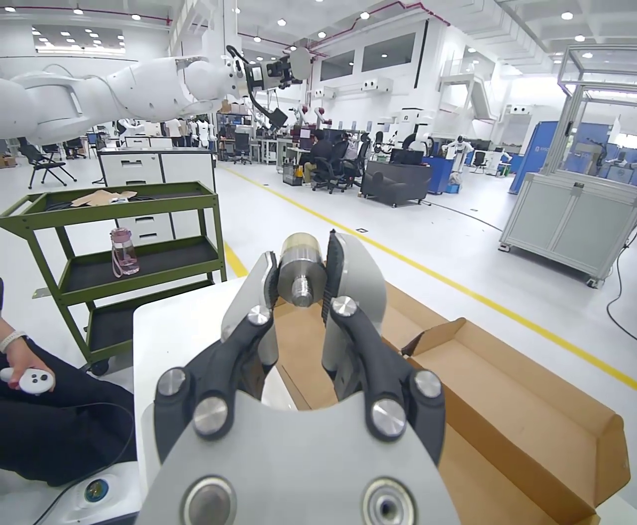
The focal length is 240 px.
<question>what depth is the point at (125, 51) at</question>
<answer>approx. 526.2 cm</answer>
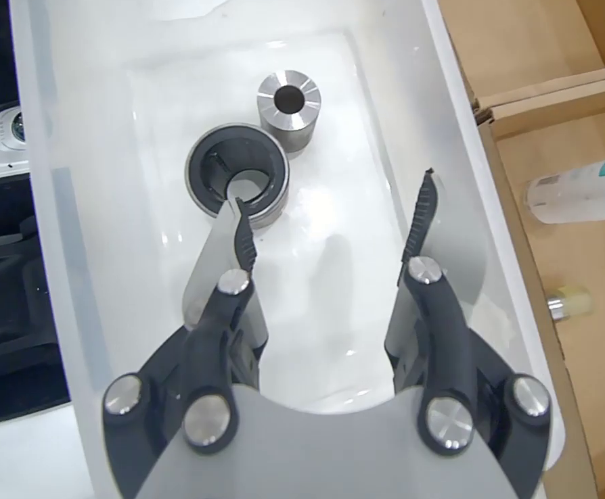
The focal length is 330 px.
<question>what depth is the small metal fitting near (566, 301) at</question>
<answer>approx. 22.6 cm</answer>
